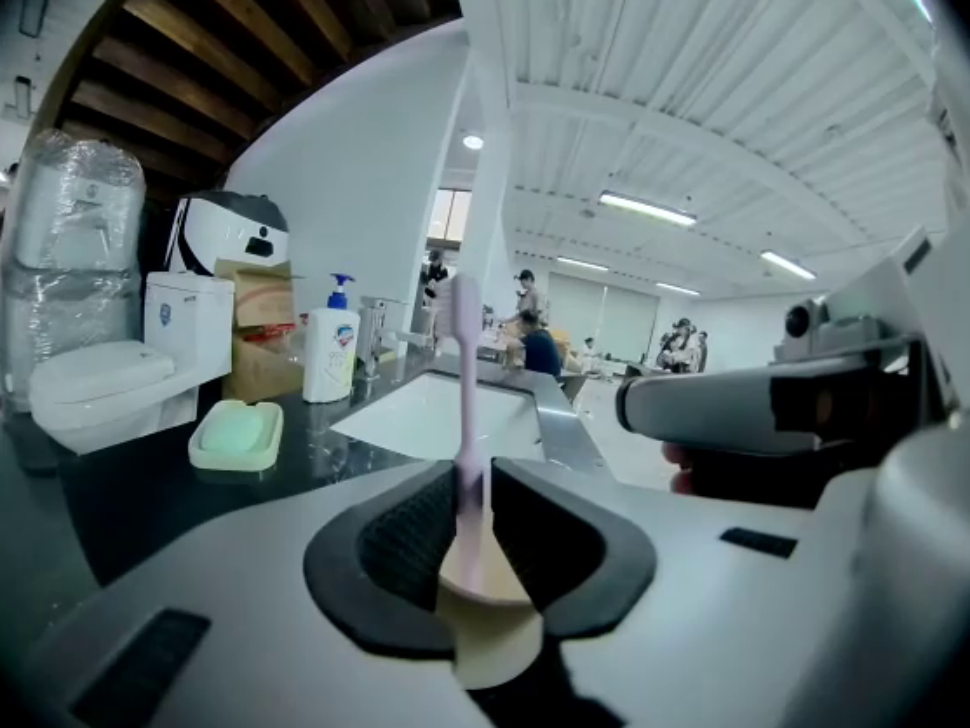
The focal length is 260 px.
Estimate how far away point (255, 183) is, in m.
1.23
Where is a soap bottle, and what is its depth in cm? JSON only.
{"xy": [333, 328], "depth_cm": 37.8}
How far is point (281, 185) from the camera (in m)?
1.22
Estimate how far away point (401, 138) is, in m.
1.16
